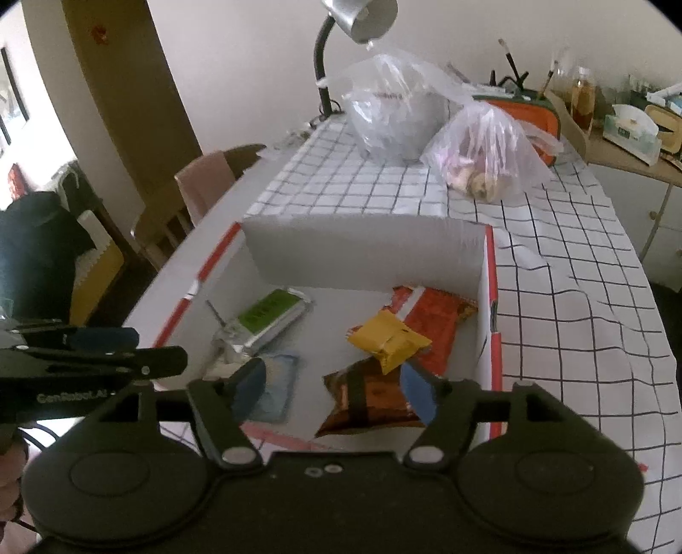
### Looking from the camera, how much further away is pixel (169,139) than pixel (572,389) in millimeters? No need to be exact. Digits only.
1810

### How far off is pixel (338,84) from pixel (572,389) in millimeters? No need to be exact. Digits only.
666

### Pixel (527,111) is how far from pixel (306,337) in millimeters? No need to be exact. Digits only.
516

### Does the gap between the lens and pixel (238,66) exceed 600 mm? Return a boolean.
True

### How far would I have to move to get from pixel (551,366) to pixel (238,66) in a straight line in millimeters? No need to be exact. Digits only.
1149

### Pixel (306,337) vs pixel (338,84): is the first one nearer the camera? Return a boolean.
True

### Where along the depth axis is pixel (527,111), counting from the camera in millimeters? No need to be exact. Digits only.
408

